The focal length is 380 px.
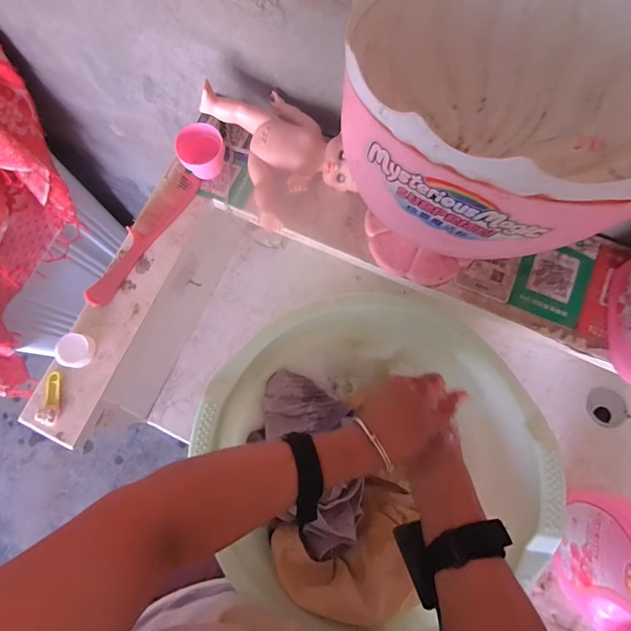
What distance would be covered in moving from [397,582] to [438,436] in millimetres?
195

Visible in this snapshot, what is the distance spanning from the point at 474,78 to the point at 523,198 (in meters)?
0.16

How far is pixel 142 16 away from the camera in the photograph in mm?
444

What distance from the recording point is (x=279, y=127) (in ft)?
1.46

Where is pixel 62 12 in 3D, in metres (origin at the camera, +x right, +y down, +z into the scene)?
(-0.360, -0.430, 0.490)

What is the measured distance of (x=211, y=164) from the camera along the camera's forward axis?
47.4cm

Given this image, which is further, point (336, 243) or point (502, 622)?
point (336, 243)

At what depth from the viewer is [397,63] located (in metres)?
0.30

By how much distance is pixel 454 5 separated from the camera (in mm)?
284

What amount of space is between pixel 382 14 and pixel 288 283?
456 millimetres

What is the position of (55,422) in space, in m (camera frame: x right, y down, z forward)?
(-0.303, 0.123, 0.426)

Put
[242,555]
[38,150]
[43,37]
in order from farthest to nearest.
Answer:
[38,150] > [43,37] > [242,555]

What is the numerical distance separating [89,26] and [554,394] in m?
0.91

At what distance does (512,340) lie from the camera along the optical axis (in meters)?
0.68

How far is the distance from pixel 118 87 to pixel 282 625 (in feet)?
2.60

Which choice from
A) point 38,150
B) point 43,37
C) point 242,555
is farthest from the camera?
point 38,150

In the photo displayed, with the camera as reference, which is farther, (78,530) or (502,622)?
(502,622)

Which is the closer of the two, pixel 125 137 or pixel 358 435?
pixel 358 435

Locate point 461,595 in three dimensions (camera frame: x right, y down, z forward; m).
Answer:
(0.120, 0.233, 0.341)

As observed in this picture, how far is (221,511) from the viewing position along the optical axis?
0.31 m

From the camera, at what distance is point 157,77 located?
54.3 cm

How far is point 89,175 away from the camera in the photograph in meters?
1.02

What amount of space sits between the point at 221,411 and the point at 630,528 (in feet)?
1.66
